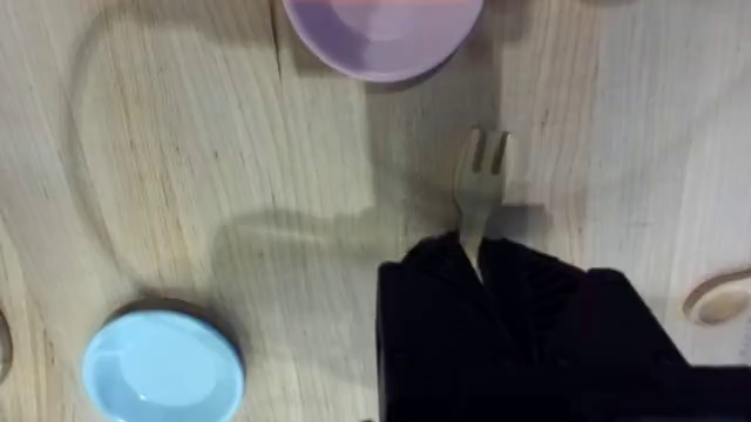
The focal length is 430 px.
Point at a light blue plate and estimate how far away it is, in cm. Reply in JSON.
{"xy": [162, 366], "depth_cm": 22.2}
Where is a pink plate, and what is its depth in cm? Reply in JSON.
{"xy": [383, 35], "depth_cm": 17.4}
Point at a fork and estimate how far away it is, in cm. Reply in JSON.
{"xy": [481, 188], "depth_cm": 19.9}
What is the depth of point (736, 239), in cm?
21.4
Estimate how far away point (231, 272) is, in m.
0.21
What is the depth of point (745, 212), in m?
0.21
